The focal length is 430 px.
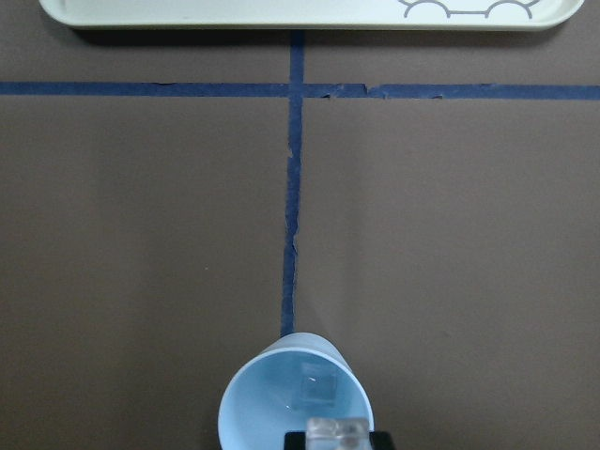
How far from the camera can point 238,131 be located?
0.297 m

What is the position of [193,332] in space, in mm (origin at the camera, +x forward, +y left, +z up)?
(295, 72, -73)

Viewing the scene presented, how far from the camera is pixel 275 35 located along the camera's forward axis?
0.975 feet

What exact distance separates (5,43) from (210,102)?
0.157 metres

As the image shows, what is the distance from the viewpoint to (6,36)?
30.9cm

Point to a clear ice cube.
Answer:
(337, 433)

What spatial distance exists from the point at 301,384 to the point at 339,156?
15.2cm

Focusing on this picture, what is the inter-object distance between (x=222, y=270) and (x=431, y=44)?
207mm

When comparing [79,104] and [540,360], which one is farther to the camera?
[79,104]

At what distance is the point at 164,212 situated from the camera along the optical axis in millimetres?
299

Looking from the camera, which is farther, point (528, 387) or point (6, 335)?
point (6, 335)

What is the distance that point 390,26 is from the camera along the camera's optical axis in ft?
0.947

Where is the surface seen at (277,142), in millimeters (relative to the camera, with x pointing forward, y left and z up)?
(295, 15, 56)

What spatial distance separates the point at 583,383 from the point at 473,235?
11.8cm

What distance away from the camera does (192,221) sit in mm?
297

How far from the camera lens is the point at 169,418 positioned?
295 millimetres

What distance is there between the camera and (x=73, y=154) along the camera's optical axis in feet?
0.995
